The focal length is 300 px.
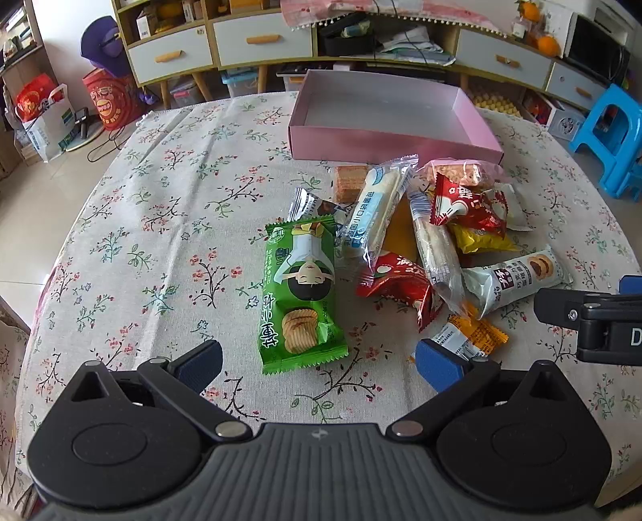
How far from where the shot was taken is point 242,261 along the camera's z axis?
0.258 metres

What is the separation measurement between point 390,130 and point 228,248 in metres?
0.271

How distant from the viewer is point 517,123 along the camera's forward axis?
0.416m

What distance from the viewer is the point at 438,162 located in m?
0.281

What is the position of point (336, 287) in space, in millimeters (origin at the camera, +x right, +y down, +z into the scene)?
(14, 12, 237)

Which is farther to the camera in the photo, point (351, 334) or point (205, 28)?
point (205, 28)

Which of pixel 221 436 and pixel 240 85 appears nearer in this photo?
pixel 221 436

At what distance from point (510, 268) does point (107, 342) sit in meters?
0.358

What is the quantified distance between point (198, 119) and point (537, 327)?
53.0 centimetres

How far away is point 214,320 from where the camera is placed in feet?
0.748

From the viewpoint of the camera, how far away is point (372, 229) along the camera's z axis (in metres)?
0.229

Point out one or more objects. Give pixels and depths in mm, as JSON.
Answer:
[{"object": "empty pink box", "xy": [395, 144], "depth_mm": 300}, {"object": "green chip packet", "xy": [301, 293], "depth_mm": 192}]

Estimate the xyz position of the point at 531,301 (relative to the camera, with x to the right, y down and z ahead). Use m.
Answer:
(0.199, 0.027, 0.227)

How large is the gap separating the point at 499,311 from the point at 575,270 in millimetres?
140

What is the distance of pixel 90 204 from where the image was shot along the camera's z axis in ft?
1.039

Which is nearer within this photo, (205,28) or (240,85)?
(205,28)

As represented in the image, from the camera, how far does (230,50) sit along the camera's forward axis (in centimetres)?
87.0

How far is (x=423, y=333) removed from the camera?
0.710 feet
